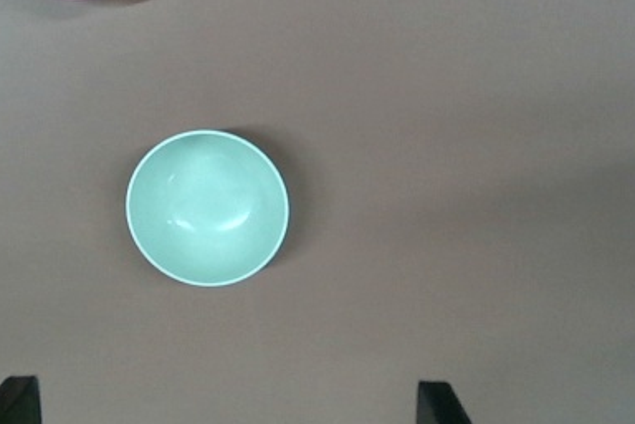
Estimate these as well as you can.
left or right to line up w/ the green bowl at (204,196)? -> Left
Determine if the end effector, advanced 26 centimeters along its pointing direction, would still be short of the green bowl. -> Yes
